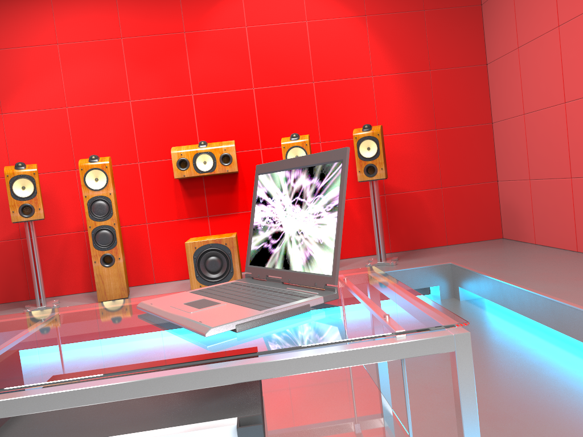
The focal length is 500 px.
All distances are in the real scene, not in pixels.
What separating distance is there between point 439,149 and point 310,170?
3518 mm

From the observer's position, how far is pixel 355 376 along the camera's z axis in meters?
1.11

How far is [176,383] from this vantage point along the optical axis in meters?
0.69

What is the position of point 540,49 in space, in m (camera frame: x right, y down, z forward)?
(1.74, -1.18, 3.53)

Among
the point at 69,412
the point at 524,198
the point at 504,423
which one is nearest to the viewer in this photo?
the point at 69,412

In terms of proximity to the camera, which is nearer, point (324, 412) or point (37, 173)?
point (324, 412)

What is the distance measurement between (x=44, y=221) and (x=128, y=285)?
84 centimetres

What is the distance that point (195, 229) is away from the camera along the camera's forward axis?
417 centimetres

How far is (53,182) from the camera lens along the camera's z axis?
13.3 feet

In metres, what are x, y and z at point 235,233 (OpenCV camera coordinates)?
(-0.42, 0.11, 3.83)

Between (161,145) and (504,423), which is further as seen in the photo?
(161,145)

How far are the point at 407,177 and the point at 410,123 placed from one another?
1.52 ft

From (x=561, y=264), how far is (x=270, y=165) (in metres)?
2.59

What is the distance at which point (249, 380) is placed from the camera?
70cm

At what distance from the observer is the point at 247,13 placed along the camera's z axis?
4.11m

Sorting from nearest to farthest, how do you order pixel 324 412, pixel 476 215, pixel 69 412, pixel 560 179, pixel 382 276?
pixel 69 412
pixel 324 412
pixel 382 276
pixel 560 179
pixel 476 215

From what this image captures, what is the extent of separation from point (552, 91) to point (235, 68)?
2366 mm

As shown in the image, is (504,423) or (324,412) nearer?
(324,412)

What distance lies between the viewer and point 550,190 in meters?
3.62

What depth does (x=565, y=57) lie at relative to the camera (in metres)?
3.29

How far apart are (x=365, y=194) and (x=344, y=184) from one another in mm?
3369

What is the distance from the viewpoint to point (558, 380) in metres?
2.07

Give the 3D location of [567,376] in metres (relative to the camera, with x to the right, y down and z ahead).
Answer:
(1.14, 0.66, 2.09)
